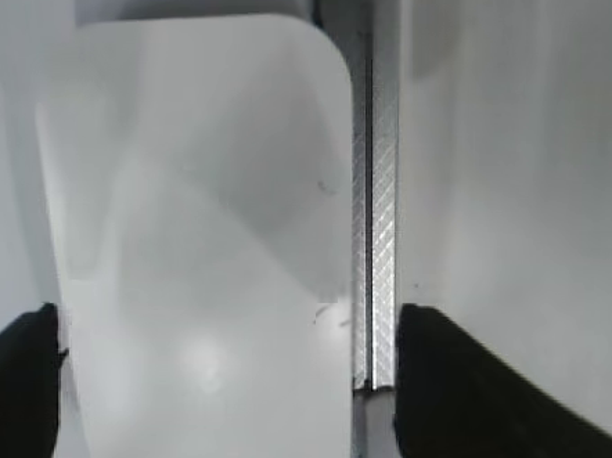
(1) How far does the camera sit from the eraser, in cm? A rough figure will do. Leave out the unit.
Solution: 14
